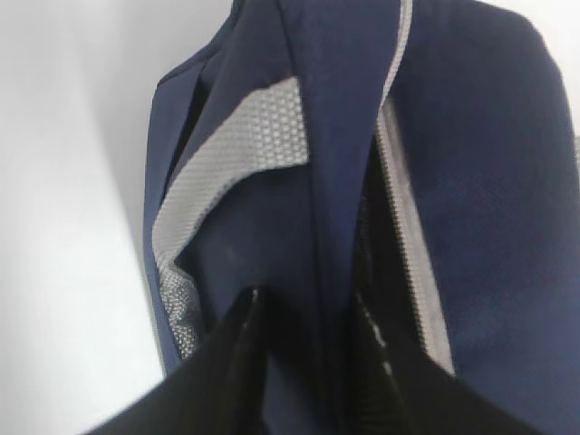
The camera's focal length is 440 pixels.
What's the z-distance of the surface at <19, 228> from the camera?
10.6 inches.

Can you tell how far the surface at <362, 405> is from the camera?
3.6 inches.

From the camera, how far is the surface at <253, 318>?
3.8 inches.

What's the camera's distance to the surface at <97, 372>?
11.2 inches.

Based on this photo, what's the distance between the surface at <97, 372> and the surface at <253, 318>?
9.2 inches.

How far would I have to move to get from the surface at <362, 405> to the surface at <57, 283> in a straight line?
9.6 inches.

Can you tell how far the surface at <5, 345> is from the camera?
10.6 inches.

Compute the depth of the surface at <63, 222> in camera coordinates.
10.8 inches.

